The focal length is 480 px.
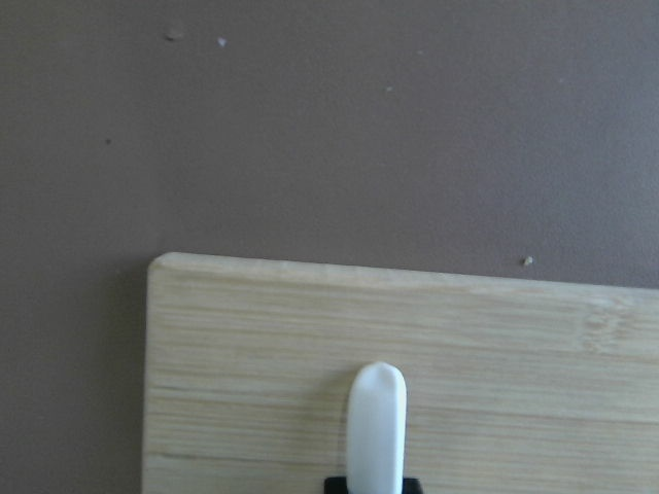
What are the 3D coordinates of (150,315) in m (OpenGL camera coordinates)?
(-0.056, -0.022, -0.147)

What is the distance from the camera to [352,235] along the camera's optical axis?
0.529 ft

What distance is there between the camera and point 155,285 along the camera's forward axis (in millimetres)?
146

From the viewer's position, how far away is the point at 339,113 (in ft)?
0.511

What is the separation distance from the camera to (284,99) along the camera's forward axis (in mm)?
155

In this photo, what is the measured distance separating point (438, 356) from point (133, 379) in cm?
10.5

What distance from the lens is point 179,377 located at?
0.491ft

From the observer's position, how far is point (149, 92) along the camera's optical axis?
15.4 cm

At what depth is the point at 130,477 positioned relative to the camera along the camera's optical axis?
17.2 centimetres

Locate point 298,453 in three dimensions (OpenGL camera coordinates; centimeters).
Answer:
(-1.1, -6.7, -15.4)

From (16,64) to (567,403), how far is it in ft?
0.683

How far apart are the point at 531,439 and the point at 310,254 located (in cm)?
9.5

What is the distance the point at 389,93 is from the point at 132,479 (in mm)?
163

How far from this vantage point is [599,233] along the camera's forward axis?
0.163 metres

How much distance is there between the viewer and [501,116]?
6.18 inches

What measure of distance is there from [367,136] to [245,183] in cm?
4.3

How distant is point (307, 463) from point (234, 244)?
2.98 inches

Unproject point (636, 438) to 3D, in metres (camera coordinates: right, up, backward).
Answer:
(0.101, -0.064, -0.156)
